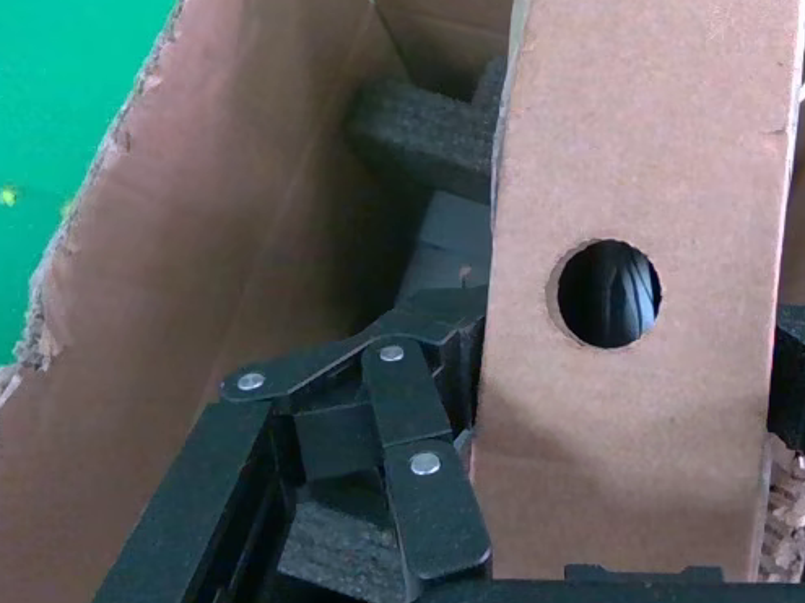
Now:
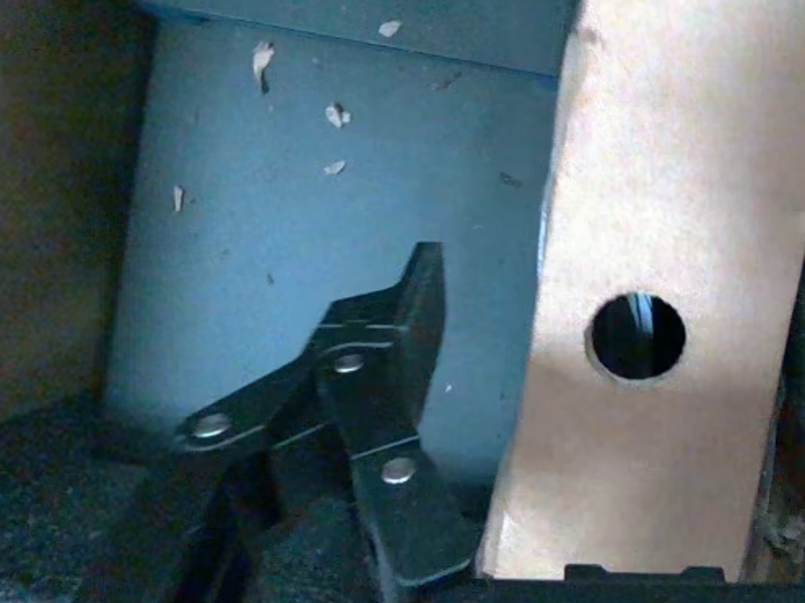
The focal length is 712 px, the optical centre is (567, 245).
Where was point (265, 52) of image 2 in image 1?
[468, 268]
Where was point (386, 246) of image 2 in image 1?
hidden
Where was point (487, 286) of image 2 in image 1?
hidden
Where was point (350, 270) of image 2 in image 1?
hidden
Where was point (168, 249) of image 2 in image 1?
hidden
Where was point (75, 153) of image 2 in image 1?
[353, 306]
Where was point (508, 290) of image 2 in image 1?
hidden
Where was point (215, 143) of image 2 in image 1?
hidden
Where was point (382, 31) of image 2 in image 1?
hidden
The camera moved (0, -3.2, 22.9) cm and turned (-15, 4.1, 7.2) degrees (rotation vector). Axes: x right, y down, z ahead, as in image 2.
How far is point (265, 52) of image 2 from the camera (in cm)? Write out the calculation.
Same point in image 1: (468, 268)
Lens distortion: small
Corrected for the turn = (468, 268) rotated by (15, -4.1, -7.2) degrees = (404, 94)
Parallax in x = 404 - 265 = 139 px
Pixels from centre = 404 - 567 = -163 px
Depth = (focal length × move right - pixels from centre × move ahead) / parallax = (712 × 0 - (-163) × 22.9) / 139 = (0 - (-3732.7)) / 139 = 3732.7 / 139 = 26.9 cm
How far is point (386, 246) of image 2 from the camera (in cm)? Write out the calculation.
Same point in image 1: hidden, so can't triangulate
Estimated depth ≈ 27.1 cm
